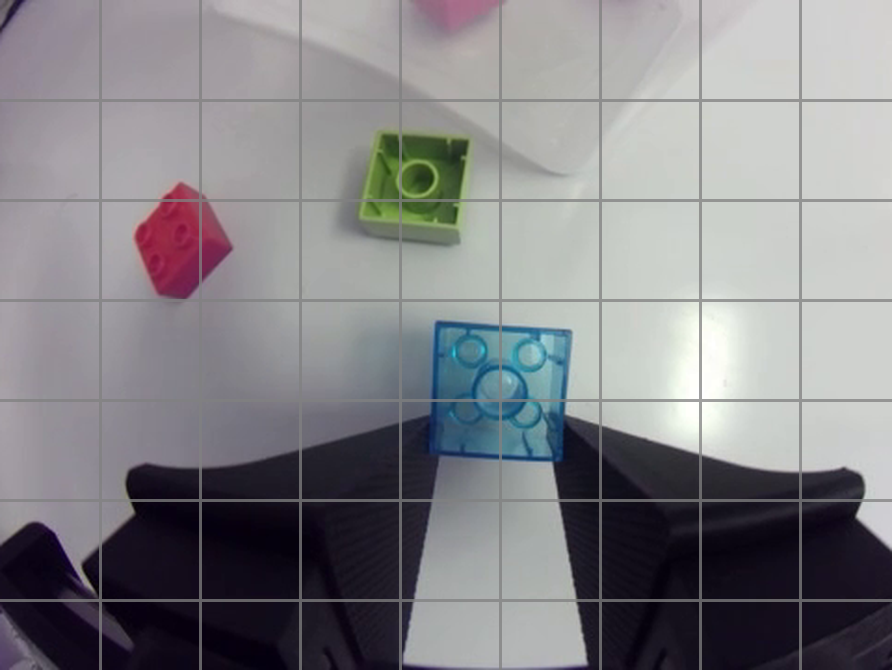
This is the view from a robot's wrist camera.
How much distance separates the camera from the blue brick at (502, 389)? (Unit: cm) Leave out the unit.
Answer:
9.5
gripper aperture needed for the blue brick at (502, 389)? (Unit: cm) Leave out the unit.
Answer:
3.1
